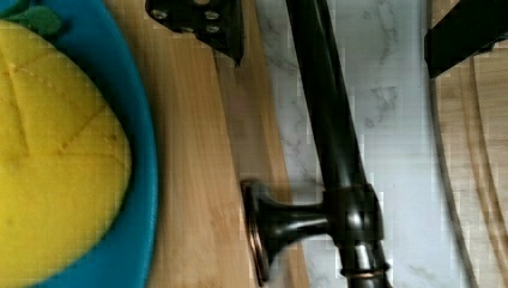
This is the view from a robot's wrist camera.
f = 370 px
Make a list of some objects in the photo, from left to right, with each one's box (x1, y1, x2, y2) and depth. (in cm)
yellow fabric lemon: [0, 20, 131, 288]; 10.8 cm
blue plate: [37, 0, 158, 288]; 15.7 cm
black metal handle: [242, 0, 391, 288]; 17.9 cm

